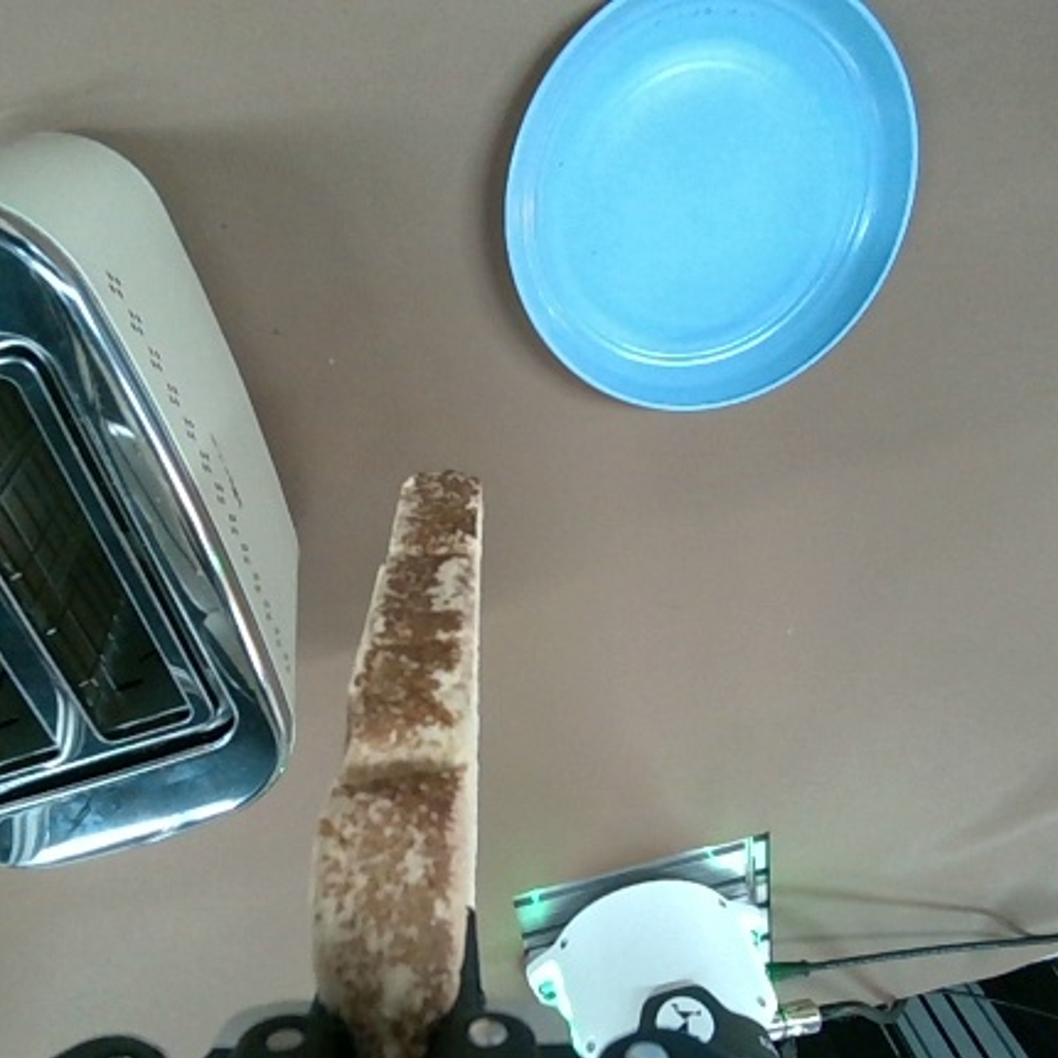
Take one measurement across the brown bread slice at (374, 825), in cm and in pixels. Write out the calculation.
Actual span ≈ 2.2 cm
Endpoints: (319, 824), (476, 829)
Span in the image = √((476 − 319)² + (829 − 824)²) = 157 px
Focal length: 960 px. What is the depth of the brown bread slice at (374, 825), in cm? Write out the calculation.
Distance = focal length × actual span / span in the image = 960 × 2.2 / 157 = 13.5 cm
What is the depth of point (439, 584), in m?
0.170
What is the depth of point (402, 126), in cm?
42.5
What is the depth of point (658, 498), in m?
0.545
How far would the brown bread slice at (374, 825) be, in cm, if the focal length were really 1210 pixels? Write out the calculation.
Distance = focal length × actual span / span in the image = 1210 × 2.2 / 157 = 17.0 cm
